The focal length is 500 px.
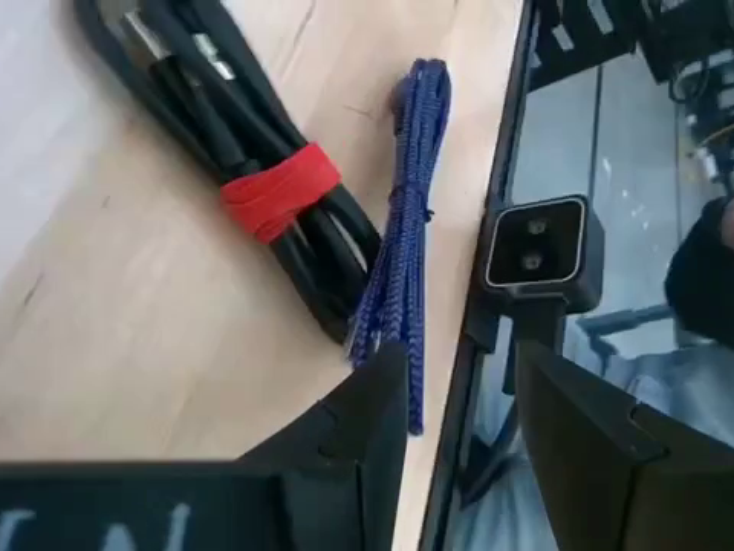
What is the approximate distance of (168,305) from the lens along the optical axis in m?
0.135

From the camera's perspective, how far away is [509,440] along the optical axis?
20.6 centimetres

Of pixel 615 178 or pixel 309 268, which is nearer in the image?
pixel 309 268

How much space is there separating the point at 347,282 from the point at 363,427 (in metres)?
0.087

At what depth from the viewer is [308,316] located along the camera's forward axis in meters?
0.165

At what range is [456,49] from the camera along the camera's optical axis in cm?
25.5

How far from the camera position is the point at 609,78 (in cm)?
288.7

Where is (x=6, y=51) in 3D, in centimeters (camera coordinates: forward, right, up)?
(12.0, -8.0, 5.0)

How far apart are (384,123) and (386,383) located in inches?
5.83

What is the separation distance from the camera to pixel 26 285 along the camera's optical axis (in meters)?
0.115

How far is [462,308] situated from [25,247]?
0.161m

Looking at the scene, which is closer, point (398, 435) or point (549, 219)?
point (398, 435)

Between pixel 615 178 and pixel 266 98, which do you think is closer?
pixel 266 98

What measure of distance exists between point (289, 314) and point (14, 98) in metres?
0.085

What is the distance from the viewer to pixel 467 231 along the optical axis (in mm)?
236

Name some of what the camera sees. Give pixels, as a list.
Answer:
- person [704, 283]

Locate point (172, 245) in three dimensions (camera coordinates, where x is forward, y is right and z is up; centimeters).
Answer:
(13.8, -5.1, 0.8)

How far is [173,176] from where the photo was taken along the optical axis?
14.1 cm
